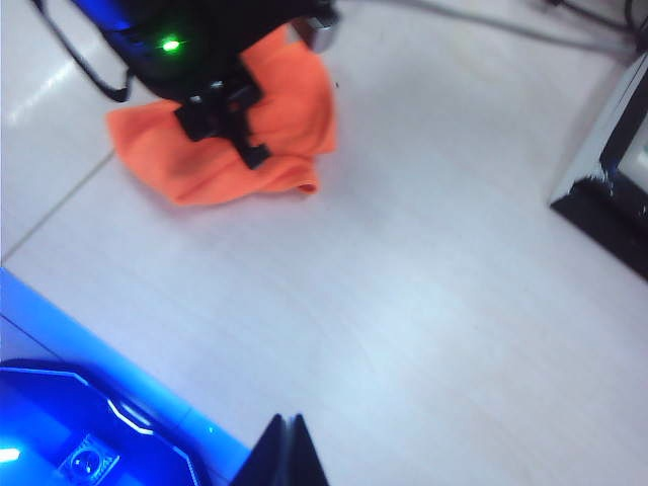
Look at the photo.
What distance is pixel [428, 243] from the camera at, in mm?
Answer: Pixel [428, 243] sits about 404 mm away.
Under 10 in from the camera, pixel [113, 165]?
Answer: Nope.
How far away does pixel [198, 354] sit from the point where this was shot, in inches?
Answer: About 13.4 in.
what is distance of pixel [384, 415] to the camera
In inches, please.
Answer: It's about 14.1 in away.
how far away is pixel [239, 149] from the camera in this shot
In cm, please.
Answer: I'd say 28.1 cm.
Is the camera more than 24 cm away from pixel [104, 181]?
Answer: Yep.
